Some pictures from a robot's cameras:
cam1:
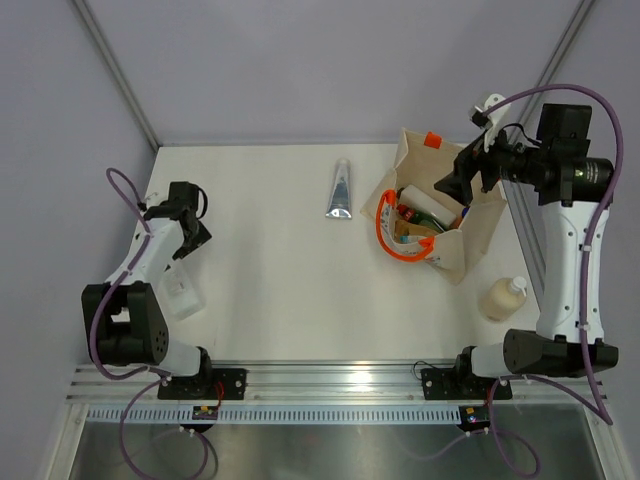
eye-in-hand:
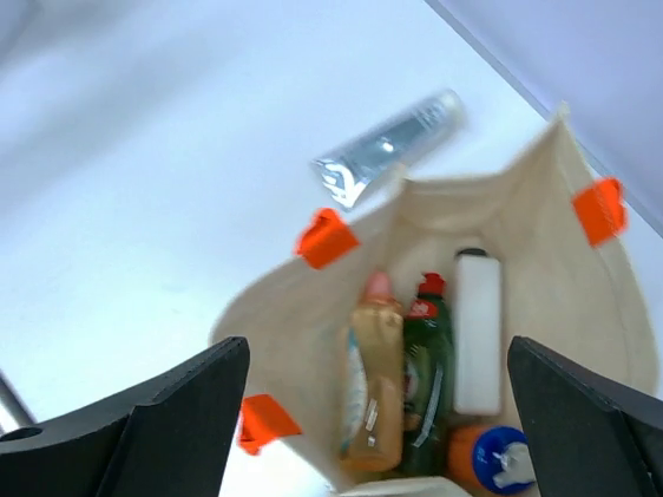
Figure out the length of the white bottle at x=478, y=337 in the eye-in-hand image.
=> I make the white bottle at x=478, y=337 in the eye-in-hand image about 0.156 metres.
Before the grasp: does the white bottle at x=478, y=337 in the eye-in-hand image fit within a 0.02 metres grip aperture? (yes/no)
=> no
